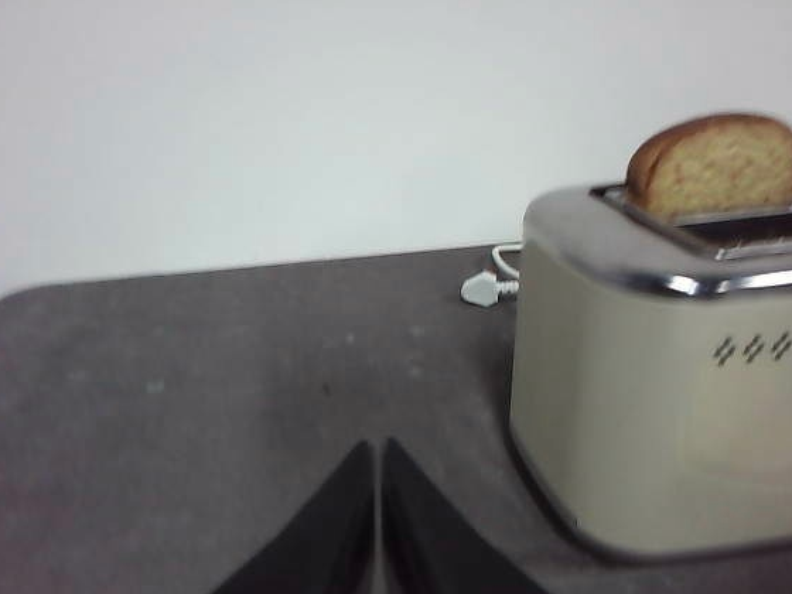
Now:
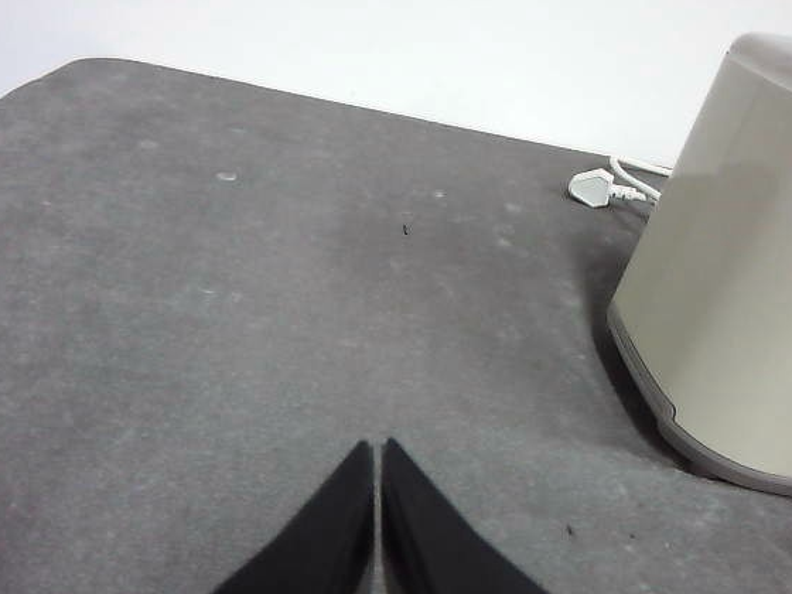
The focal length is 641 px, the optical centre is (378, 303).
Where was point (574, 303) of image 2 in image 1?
[486, 416]
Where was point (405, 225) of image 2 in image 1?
[325, 383]
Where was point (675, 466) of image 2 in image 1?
[592, 561]
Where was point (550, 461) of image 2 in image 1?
out of view
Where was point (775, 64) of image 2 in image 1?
[551, 234]
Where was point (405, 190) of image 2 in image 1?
[319, 344]
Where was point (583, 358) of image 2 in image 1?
[501, 473]
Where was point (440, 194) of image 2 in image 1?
[351, 338]
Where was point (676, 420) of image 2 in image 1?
[579, 526]
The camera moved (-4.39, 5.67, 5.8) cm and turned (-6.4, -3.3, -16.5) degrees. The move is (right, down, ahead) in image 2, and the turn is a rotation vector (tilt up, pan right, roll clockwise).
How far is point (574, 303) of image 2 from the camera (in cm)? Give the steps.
In image 1: (486, 416)
Lens distortion: small
Corrected for the turn = (486, 416) rotated by (6.4, 3.3, 16.5) degrees = (496, 376)
Parallax in x = 496 - 574 = -78 px
Pixels from centre = 496 - 378 = 118 px
Depth = (focal length × move right - pixels from centre × move ahead) / parallax = (641 × (-4.39) - 118 × 5.8) / (-78) = (-2813.99 - 684.4) / (-78) = -3498.39 / (-78) = 44.9 cm
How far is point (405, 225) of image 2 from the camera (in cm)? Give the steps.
In image 1: (325, 383)
Lens distortion: small
Corrected for the turn = (325, 383) rotated by (6.4, 3.3, 16.5) degrees = (352, 299)
Parallax in y = 299 - 225 = 74 px
Pixels from centre = 299 - 303 = -4 px
Depth = (focal length × move down - pixels from centre × move ahead) / parallax = (641 × 5.67 - (-4) × 5.8) / 74 = (3634.47 - (-23.2)) / 74 = 3657.67 / 74 = 49.4 cm
